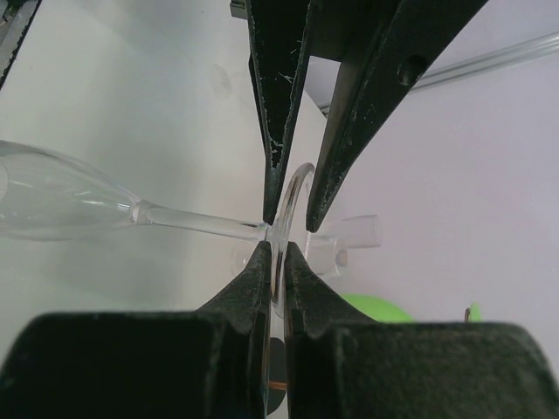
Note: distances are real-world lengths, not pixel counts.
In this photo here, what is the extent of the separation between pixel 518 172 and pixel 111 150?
0.781 meters

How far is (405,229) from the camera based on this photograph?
32.12 inches

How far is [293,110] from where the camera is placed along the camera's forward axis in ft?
0.376

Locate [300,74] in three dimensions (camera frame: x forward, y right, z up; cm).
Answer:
(10.6, 0.6, 4.2)

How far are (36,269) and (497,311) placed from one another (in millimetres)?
753

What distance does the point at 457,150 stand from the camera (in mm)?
813

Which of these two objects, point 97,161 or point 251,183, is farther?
point 251,183

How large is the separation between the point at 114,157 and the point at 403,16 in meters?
0.389

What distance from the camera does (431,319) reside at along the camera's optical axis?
720 mm

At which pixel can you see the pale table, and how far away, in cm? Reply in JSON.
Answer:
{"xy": [105, 87], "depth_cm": 40.2}

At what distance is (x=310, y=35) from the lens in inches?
3.81

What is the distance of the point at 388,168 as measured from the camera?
0.895 m

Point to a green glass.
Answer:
[376,307]

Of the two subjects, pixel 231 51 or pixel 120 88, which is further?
pixel 231 51

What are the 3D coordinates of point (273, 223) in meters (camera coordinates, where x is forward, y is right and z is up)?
(0.159, -0.004, -0.006)

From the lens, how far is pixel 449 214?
77.3 centimetres

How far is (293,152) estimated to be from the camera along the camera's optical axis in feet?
2.633

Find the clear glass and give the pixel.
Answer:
(188, 221)

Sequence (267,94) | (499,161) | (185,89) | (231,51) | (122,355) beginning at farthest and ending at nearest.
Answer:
1. (499,161)
2. (231,51)
3. (185,89)
4. (267,94)
5. (122,355)

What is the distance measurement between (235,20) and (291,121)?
648mm
